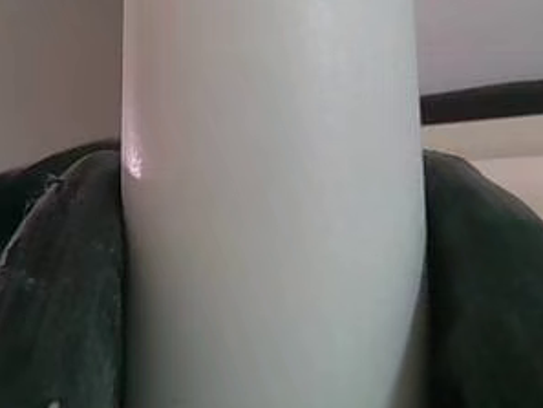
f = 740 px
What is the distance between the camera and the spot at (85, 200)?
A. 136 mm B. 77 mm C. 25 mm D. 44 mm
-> B.
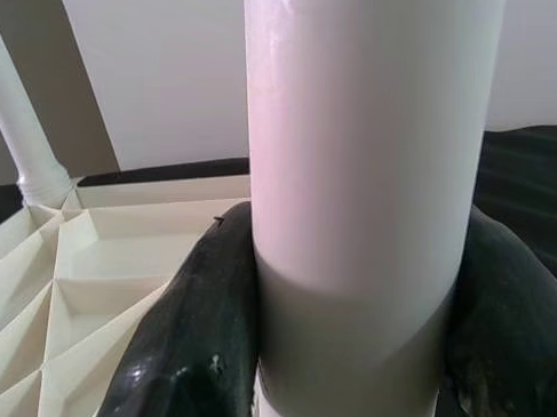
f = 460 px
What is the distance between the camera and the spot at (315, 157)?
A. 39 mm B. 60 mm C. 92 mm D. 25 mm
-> B.
